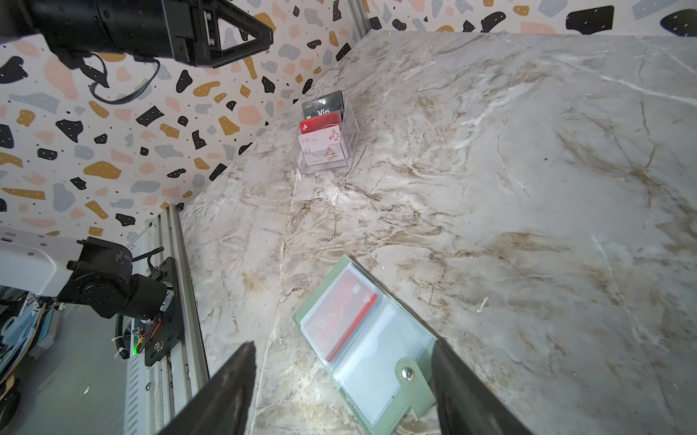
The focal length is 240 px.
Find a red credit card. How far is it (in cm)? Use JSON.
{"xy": [327, 120], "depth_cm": 43.3}
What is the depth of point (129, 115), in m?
0.549
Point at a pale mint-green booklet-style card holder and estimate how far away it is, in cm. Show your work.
Location: (371, 345)
Edges: (327, 371), (412, 316)
Span in the image = sqrt((412 - 327)^2 + (371 - 316)^2) = 101 px
True span: about 10.6 cm
Distance = focal length * true span / span in the image = 240 * 10.6 / 101 = 25.2 cm
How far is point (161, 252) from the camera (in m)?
0.508
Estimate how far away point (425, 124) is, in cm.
40.0
